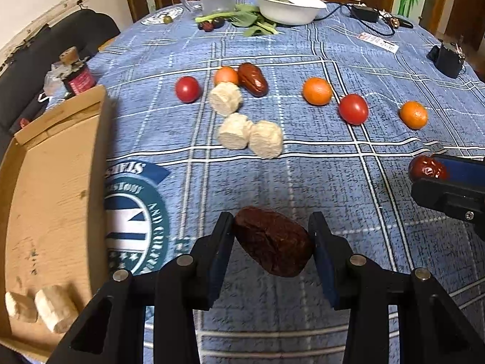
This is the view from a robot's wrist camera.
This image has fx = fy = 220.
**Would it be correct to say the pale round slice near <266, 140> sits farther from the lens than the dark brown dried date near <272, 239>?**
Yes

**Using a camera frame where z increases straight out from the lens, is the z value of the dark brown dried date near <272, 239> larger than that of the pale round slice near <266, 140>?**
No

